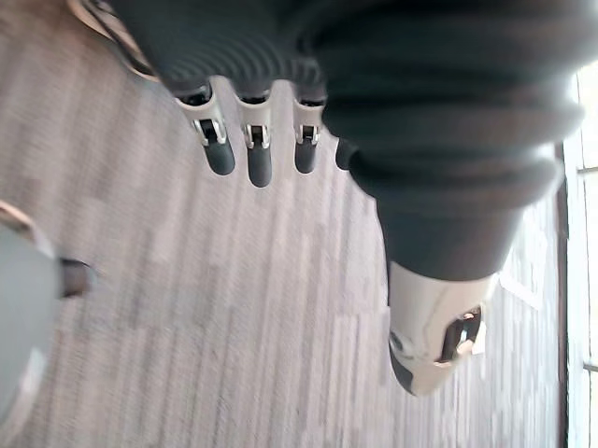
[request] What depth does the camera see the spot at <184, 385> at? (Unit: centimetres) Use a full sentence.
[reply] From the viewpoint of this photo, the spot at <184, 385> is 58.7 cm away.
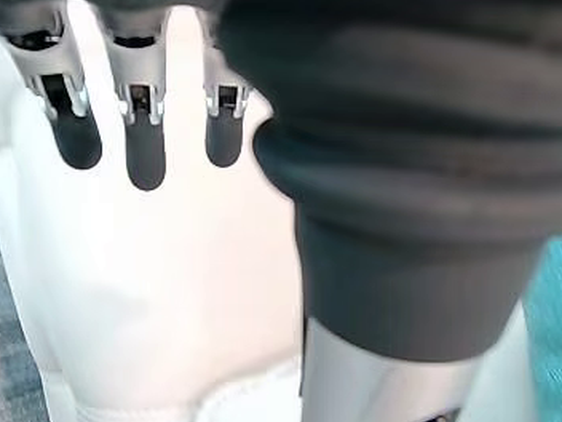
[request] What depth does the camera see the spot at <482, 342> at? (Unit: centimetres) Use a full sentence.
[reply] From the viewpoint of this photo, the spot at <482, 342> is 6.4 cm away.
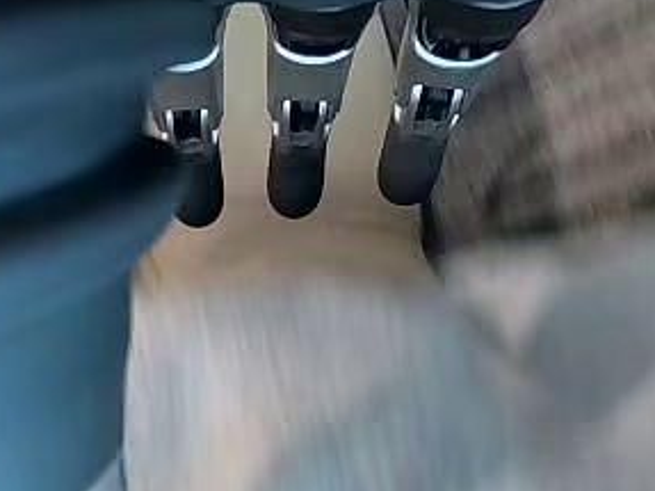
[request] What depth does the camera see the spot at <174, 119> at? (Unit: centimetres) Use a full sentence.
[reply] From the viewpoint of this photo, the spot at <174, 119> is 14.3 cm away.
